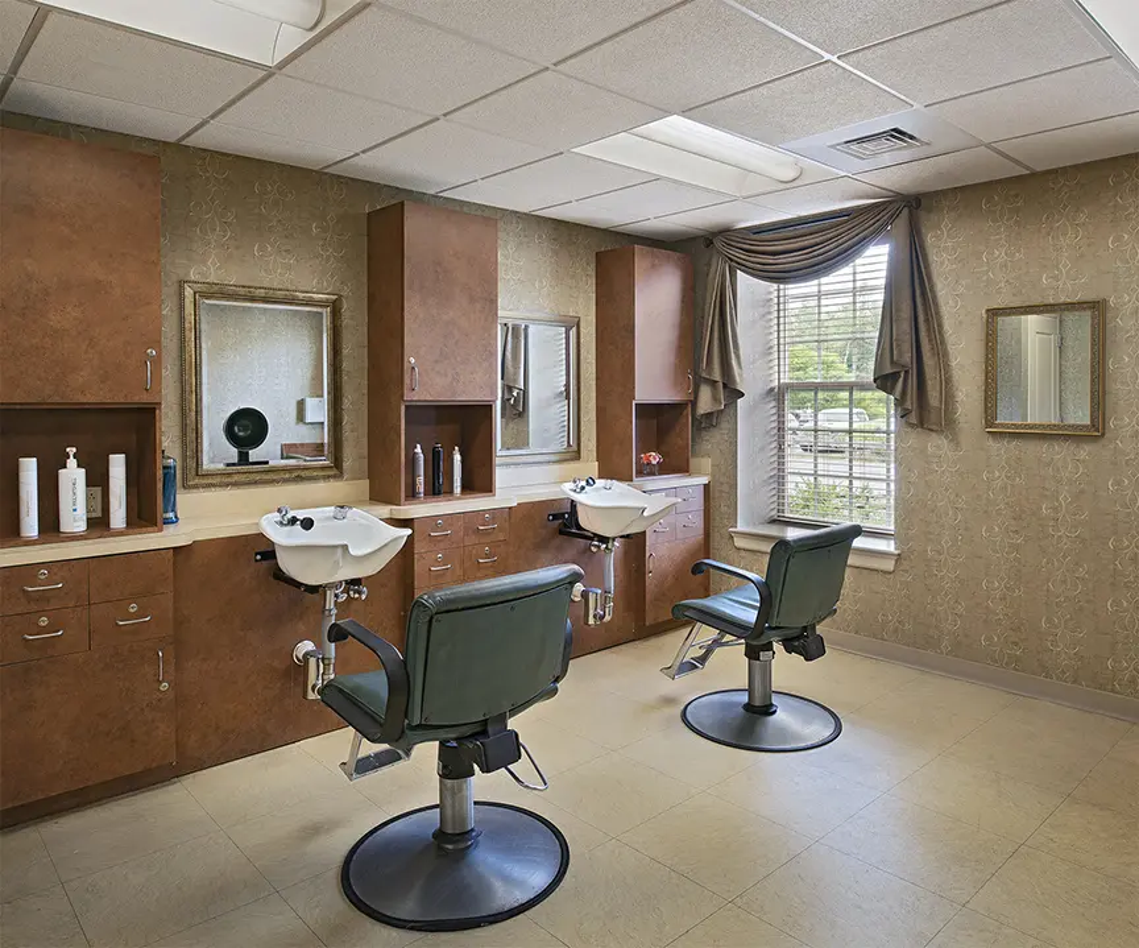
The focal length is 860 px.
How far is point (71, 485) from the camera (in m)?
3.10
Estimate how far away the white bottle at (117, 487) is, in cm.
322.7
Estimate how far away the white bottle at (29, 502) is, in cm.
303.3
